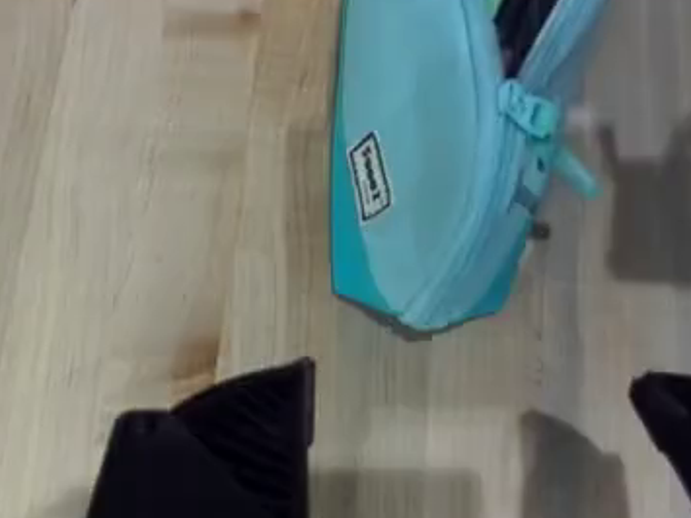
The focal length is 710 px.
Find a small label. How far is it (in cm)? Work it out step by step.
Position in the image: (368, 174)
Endpoints: (362, 134), (377, 215)
Span in pixels = sqrt((377 - 362)^2 + (215 - 134)^2) = 82 px
Actual span: about 3.5 cm
Distance from the camera = focal length * actual span / span in pixels = 710 * 3.5 / 82 = 30.3 cm
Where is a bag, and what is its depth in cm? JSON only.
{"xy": [431, 178], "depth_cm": 25.8}
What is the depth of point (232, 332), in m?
0.310
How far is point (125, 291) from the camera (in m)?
0.313
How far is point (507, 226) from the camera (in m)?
0.266
